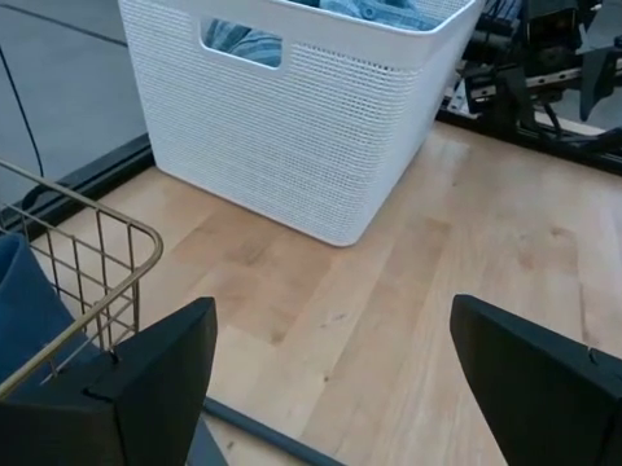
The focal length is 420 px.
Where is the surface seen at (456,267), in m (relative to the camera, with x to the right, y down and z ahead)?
(0.152, 0.036, 0.445)

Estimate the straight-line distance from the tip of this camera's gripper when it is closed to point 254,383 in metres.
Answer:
0.229

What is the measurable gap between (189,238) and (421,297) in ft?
0.772

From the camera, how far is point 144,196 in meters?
0.456

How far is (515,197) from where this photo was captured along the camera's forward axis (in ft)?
1.854

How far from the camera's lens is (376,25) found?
28.1 centimetres

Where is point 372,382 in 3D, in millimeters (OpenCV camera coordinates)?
(48, 117, 329)

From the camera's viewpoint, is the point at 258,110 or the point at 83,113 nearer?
the point at 258,110

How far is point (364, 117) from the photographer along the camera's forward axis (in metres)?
0.329

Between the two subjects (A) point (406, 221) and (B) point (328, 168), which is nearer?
(B) point (328, 168)

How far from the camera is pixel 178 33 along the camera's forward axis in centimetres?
35.5

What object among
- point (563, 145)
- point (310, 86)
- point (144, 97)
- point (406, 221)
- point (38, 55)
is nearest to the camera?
point (310, 86)

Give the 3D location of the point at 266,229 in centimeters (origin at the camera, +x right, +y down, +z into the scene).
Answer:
(-4.8, -0.3, 44.7)

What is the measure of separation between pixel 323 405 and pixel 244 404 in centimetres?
5.8

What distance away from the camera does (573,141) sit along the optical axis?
26.36 inches

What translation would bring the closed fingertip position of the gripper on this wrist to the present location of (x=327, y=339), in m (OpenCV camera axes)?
(0.008, 0.069, 0.243)

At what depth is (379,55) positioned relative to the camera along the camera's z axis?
0.963 feet

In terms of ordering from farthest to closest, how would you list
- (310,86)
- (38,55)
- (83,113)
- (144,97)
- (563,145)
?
(38,55)
(83,113)
(563,145)
(144,97)
(310,86)

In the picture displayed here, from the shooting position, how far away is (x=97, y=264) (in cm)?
37.8

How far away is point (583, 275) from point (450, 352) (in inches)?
8.30

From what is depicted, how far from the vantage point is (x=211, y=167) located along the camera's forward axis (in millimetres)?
440

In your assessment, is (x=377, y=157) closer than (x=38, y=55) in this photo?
Yes

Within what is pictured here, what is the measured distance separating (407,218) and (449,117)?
301mm

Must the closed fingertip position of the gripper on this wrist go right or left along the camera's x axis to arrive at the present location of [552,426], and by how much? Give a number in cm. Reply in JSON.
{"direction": "right", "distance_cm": 3.6}

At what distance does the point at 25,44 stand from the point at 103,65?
647 millimetres

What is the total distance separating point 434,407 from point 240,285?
0.191 m

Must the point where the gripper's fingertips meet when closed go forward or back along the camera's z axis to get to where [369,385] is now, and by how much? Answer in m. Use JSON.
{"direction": "forward", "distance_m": 0.217}
